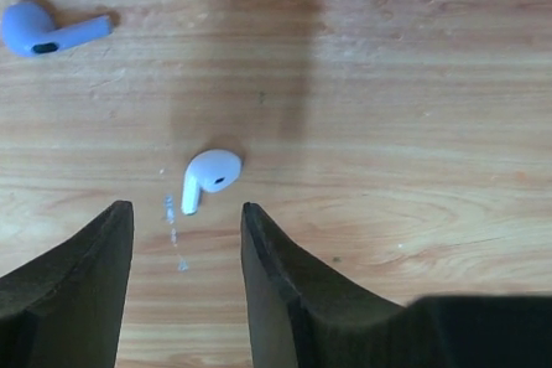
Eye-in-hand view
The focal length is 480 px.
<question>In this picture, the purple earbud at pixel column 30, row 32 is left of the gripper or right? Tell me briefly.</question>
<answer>Left, as far as I can tell.</answer>
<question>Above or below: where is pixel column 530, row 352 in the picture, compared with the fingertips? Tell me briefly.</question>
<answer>Pixel column 530, row 352 appears below the fingertips in the picture.</answer>
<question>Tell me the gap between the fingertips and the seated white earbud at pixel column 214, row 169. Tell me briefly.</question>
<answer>3 cm in a straight line.</answer>
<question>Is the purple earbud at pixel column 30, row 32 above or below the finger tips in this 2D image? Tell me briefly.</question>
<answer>The purple earbud at pixel column 30, row 32 appears above the finger tips in the 2D image.</answer>
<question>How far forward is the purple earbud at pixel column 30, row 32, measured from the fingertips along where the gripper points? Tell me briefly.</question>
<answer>Close to 4 cm.</answer>
